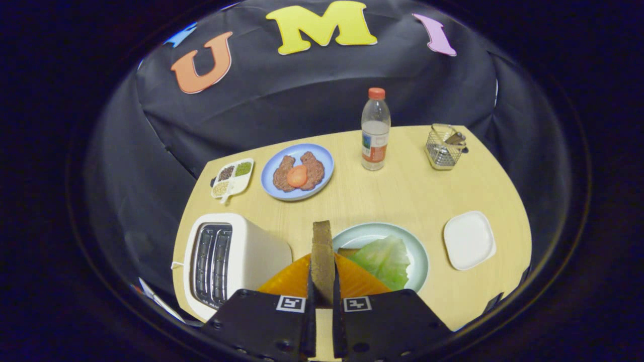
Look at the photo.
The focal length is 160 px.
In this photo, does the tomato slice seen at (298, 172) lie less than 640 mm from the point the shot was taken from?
Yes
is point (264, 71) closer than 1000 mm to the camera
Yes
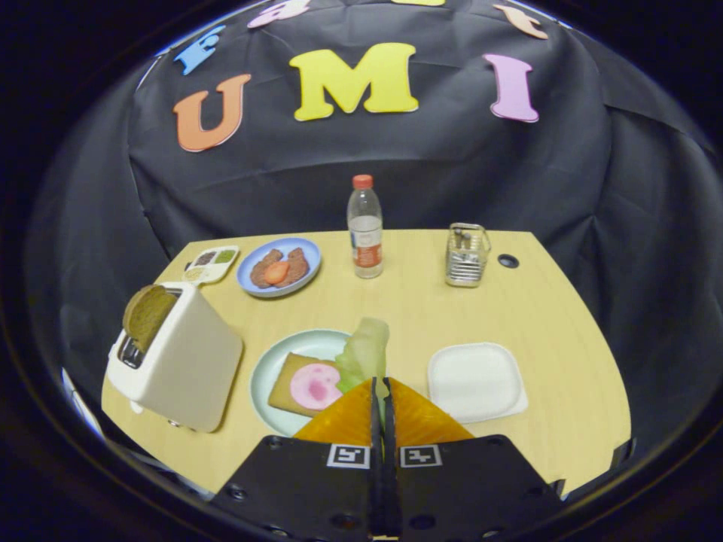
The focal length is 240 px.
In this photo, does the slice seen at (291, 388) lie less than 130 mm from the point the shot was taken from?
No
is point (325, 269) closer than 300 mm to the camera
No
